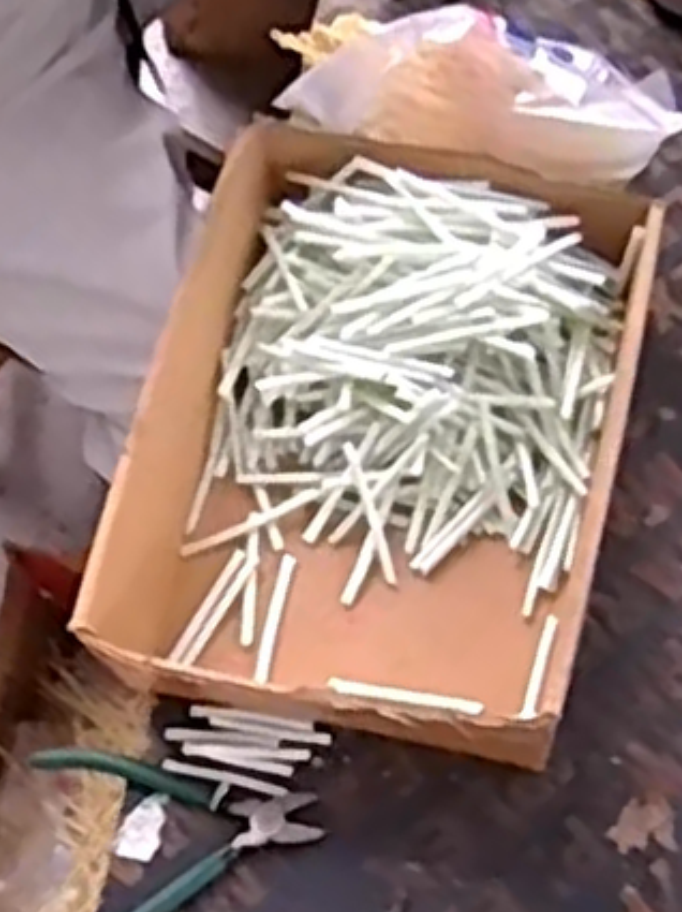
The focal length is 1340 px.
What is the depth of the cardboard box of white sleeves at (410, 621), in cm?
73.8
